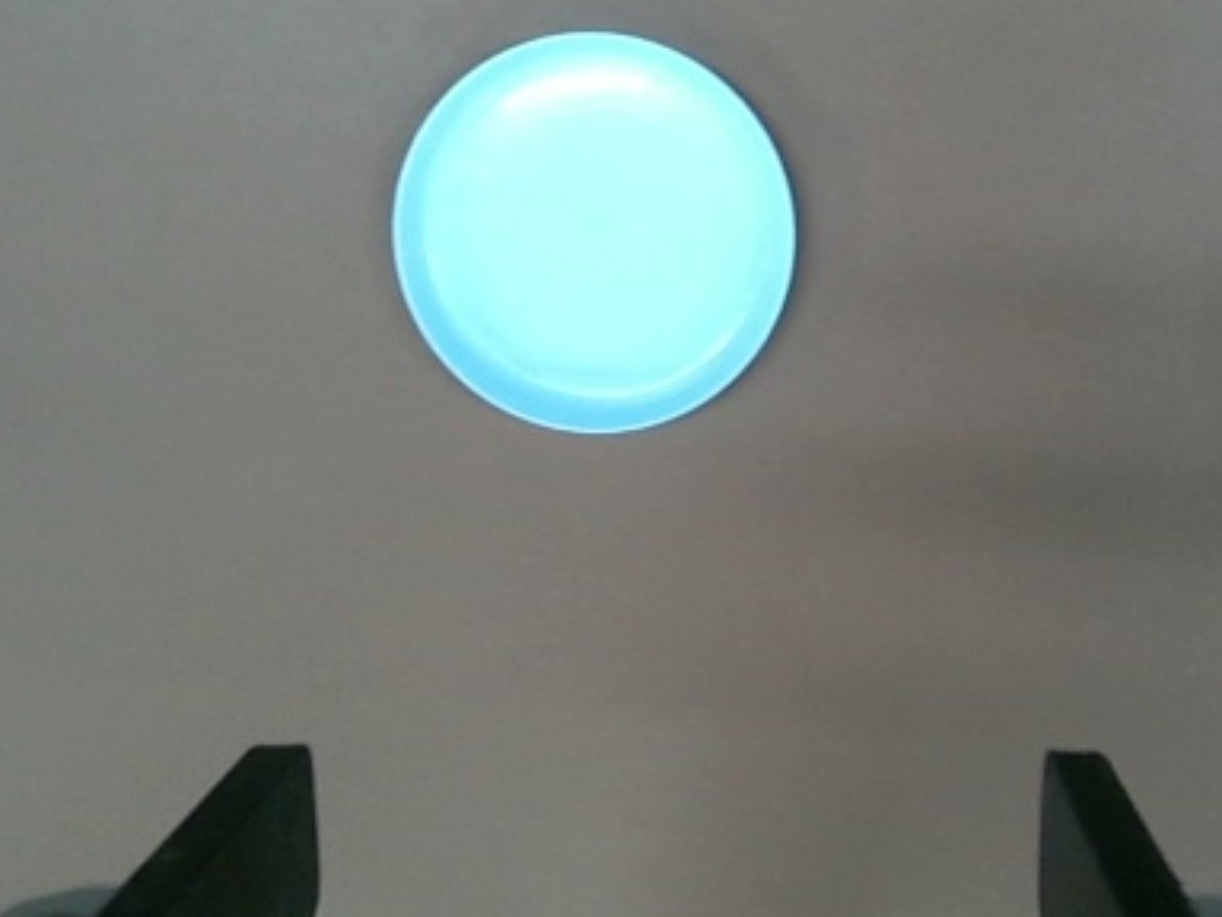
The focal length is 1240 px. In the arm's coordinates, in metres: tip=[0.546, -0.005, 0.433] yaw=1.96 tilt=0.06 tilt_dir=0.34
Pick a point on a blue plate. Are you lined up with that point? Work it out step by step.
Blue plate: at (593, 230)
Where the gripper would land: (736, 351)
Error right in the picture ≈ -0.066 m
Error up in the picture ≈ 0.058 m
Picture right, in the arm's axes = (cos(yaw), sin(yaw)) = (cos(1.96), sin(1.96)) = (-0.379, 0.925)
Picture up, in the arm's axes = (-sin(yaw), cos(yaw)) = (-0.925, -0.379)
Move = error right × picture right + error up × picture up = -0.066 × (-0.379, 0.925) + 0.058 × (-0.925, -0.379) = (-0.029, -0.083) m
Goal = tip + move = (0.546, -0.005) + (-0.029, -0.083) = (0.517, -0.088) m
Length of the move = √((-0.029)² + (-0.083)²) = 0.088 m
Lined up (within 0.02 m)? 0.088 ≥ 0.02, so no
